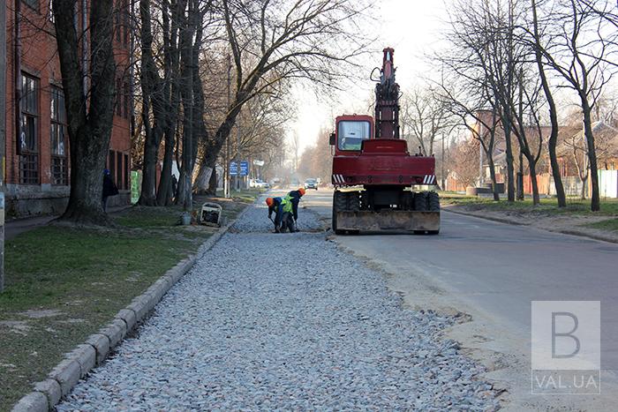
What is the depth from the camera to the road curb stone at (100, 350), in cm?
709.4
